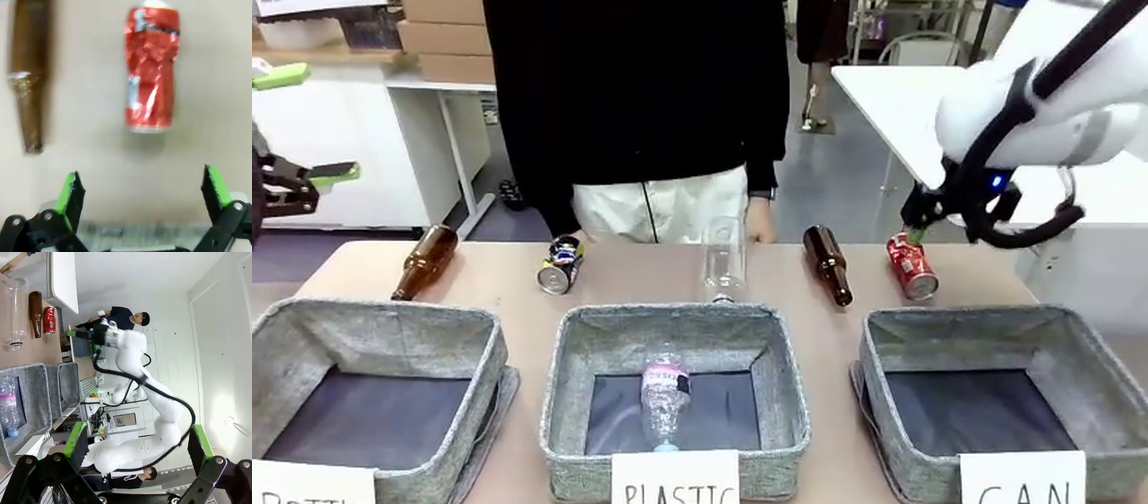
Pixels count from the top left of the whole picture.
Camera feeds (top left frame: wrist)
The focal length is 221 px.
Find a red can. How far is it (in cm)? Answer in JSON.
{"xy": [151, 70], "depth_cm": 21.6}
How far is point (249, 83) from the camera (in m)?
0.257
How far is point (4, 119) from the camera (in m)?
0.274
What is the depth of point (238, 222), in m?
0.085
